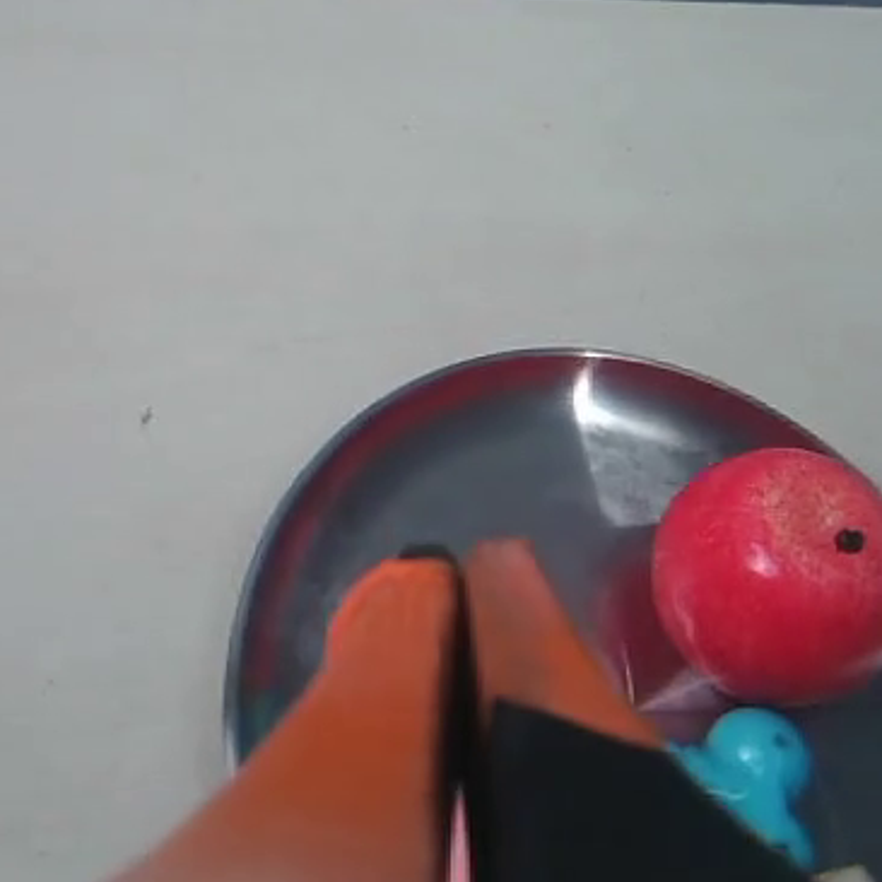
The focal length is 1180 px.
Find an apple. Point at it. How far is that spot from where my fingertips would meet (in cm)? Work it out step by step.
Where the fingertips would meet: at (471, 629), depth ≈ 12.0 cm
Apple: at (781, 565), depth ≈ 34.6 cm
Forward = object depth − fingertip depth = 34.6 − 12.0 = 22.6 cm
Right of the fingertips ≈ 9.3 cm
Down from the fingertips ≈ 4.1 cm
Straight-line distance = √(forward² + right² + down²) = √(22.6² + 9.3² + 4.1²) = 24.8 cm
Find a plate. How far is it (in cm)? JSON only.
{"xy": [562, 449], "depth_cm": 42.7}
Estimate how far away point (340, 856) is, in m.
0.066
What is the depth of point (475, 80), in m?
0.556
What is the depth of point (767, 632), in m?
0.345
